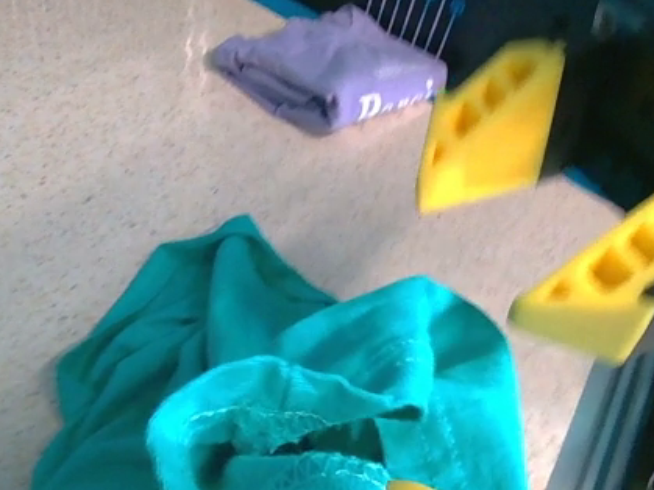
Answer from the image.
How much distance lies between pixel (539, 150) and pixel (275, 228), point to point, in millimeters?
The segment joining pixel (539, 150) and pixel (275, 228) has a length of 334 millimeters.
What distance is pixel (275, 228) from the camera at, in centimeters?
Looking through the camera, pixel (275, 228) is about 53.0 centimeters away.
